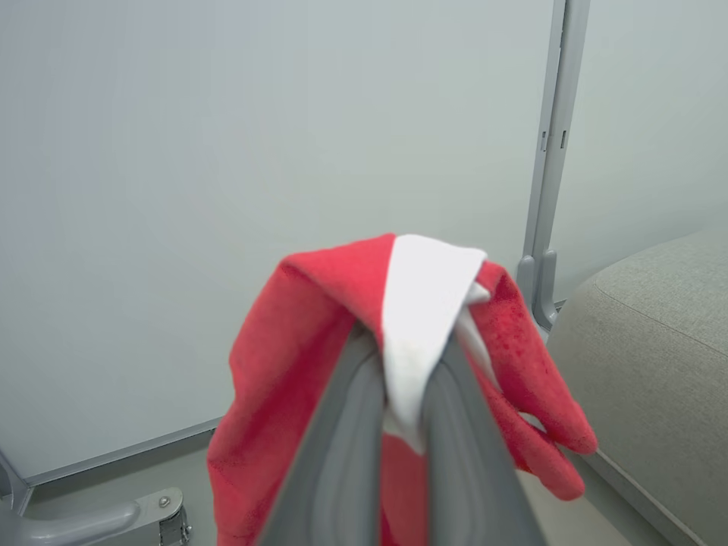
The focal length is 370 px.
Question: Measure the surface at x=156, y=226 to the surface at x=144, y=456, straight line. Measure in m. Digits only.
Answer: 0.454

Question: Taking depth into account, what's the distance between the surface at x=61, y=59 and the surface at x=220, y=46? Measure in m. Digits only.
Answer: 0.160

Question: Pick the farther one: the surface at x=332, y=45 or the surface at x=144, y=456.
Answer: surface at x=144, y=456

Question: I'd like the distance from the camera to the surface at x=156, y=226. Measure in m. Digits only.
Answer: 0.491

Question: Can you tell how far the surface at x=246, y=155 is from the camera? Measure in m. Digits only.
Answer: 0.494

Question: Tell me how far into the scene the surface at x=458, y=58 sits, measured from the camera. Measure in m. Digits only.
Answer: 0.542

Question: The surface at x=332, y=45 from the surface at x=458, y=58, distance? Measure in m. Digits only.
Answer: 0.201

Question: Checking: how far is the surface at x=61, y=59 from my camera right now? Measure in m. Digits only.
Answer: 0.382

